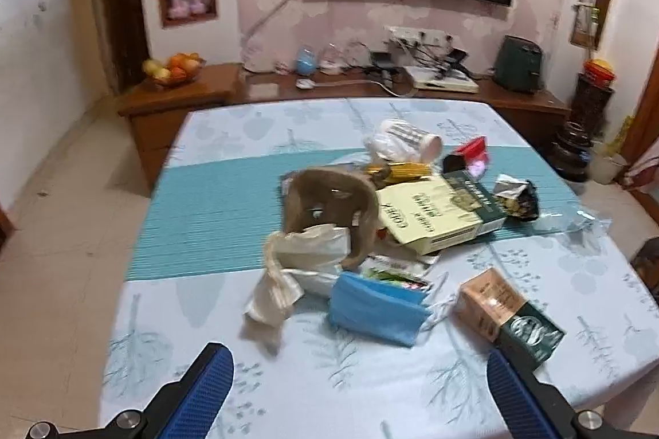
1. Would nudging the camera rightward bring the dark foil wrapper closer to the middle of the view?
yes
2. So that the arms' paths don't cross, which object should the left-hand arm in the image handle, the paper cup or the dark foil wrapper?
the paper cup
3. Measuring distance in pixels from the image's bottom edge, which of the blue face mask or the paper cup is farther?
the paper cup
